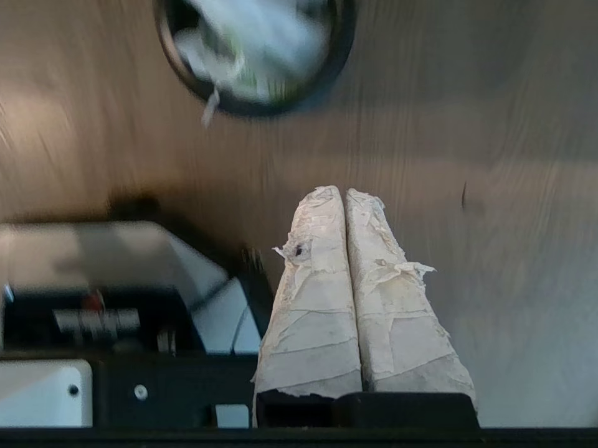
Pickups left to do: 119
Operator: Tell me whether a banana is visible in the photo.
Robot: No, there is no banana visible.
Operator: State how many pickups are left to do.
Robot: 119 pickups
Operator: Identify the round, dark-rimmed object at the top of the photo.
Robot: It is a dark round bin or bucket with some whitish plastic-like material inside.
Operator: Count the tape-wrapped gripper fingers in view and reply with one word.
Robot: Two
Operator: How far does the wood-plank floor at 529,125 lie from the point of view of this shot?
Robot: around 76.2 centimeters
